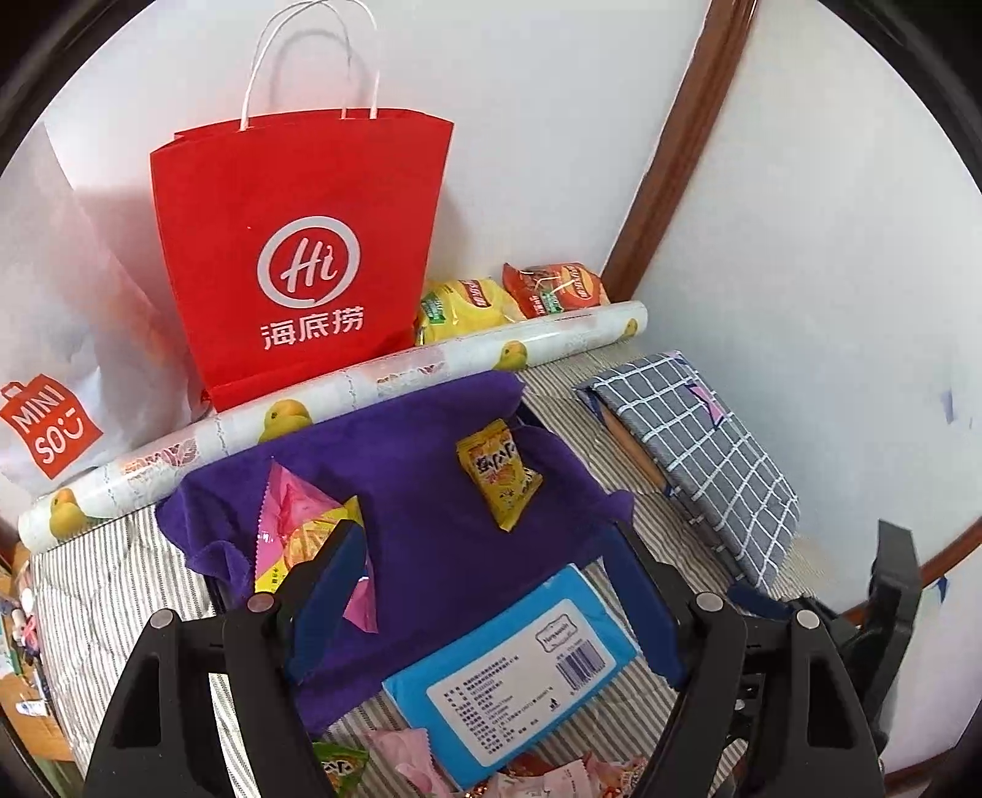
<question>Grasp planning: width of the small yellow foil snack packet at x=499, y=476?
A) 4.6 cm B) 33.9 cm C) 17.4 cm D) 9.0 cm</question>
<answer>A</answer>
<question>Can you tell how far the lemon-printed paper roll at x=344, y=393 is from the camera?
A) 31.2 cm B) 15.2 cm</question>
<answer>A</answer>
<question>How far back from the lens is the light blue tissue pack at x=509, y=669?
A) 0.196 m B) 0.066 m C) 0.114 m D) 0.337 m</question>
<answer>A</answer>
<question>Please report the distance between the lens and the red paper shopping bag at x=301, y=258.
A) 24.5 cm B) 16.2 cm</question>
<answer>A</answer>
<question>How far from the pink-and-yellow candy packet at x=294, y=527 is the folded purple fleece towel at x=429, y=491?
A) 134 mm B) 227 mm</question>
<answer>A</answer>
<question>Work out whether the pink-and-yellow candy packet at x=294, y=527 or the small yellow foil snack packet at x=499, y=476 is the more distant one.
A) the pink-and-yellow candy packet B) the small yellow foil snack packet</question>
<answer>B</answer>
